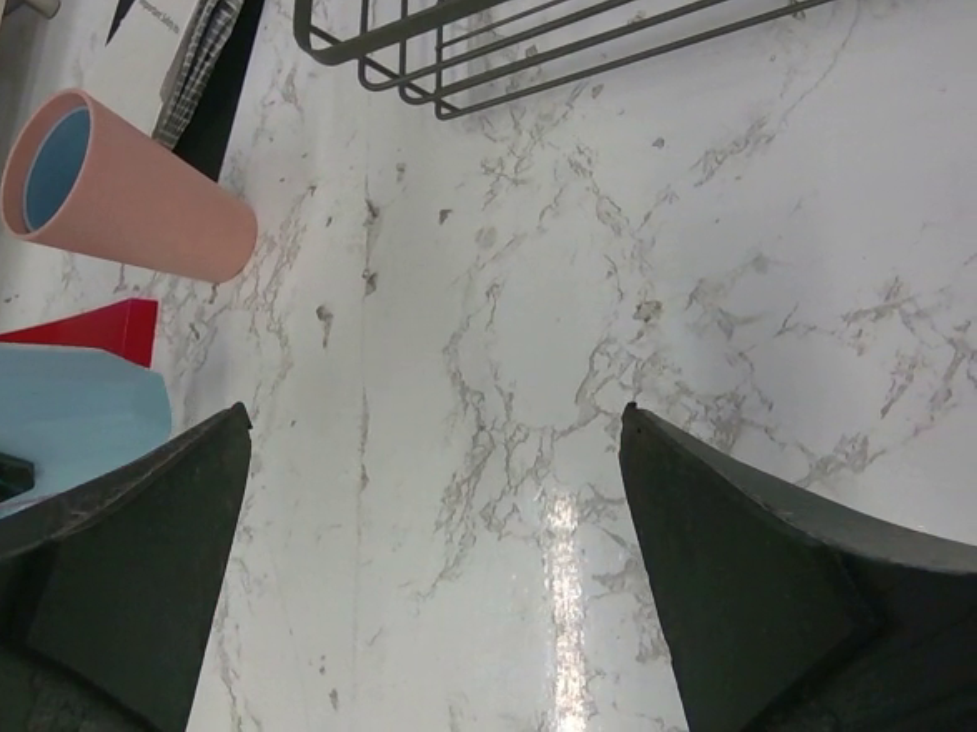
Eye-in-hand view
Input: How far is the pink cup at [128, 192] laterally from where the fingertips are?
Output: left: 0.166 m
Input: What depth does the camera see the pink cup at [128, 192] at?
Output: 0.350 m
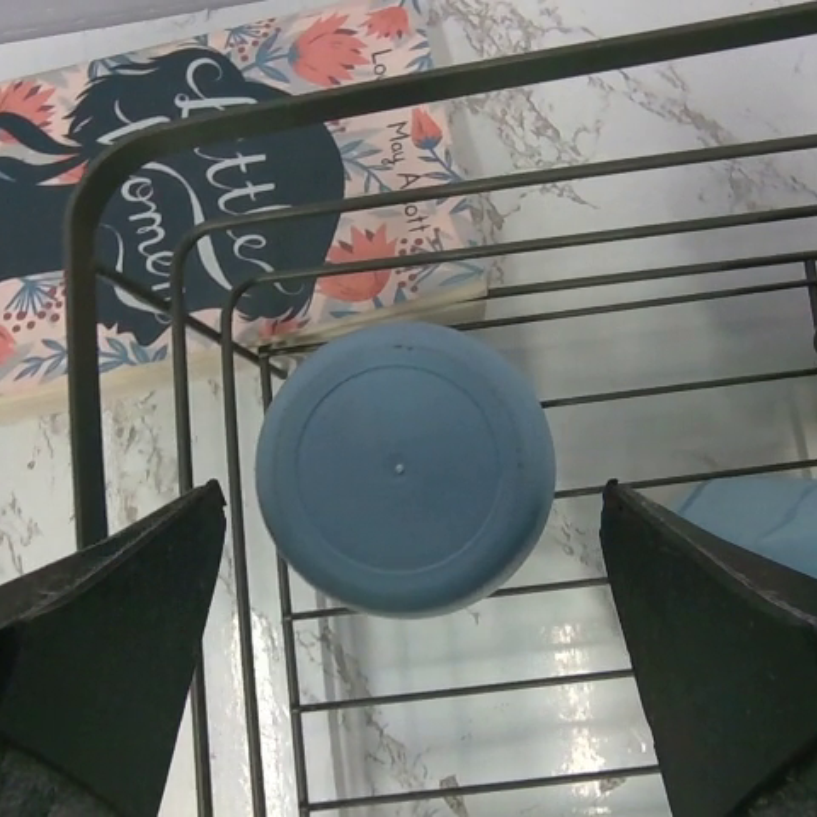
Input: What depth does the camera see the upturned grey-blue cup at [404, 468] at?
Output: 0.119 m
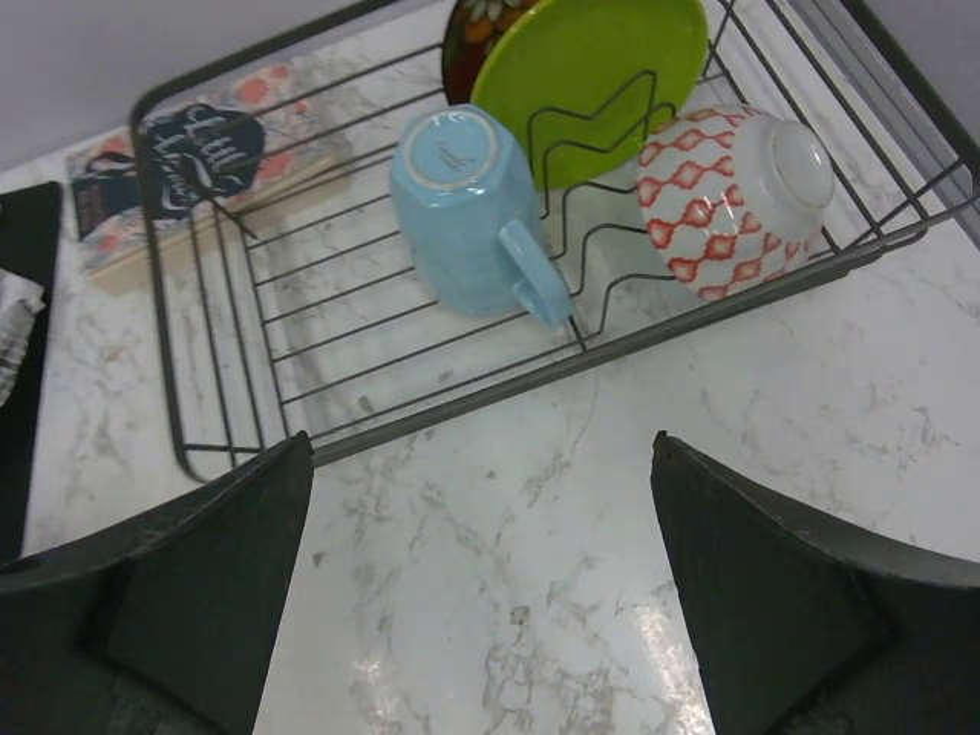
Input: What depth does the camera see the dark red floral plate at [467, 37] at?
Output: 0.346 m
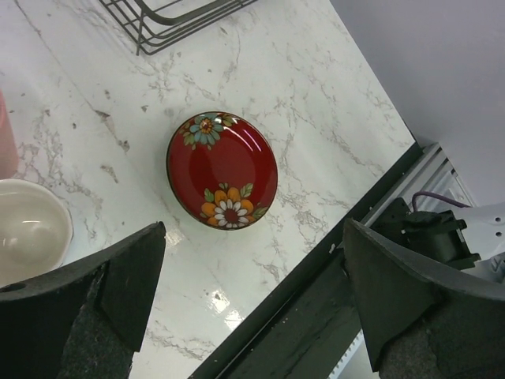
Input: What depth does the camera see the dark red floral plate at [222, 169] at?
Output: 0.415 m
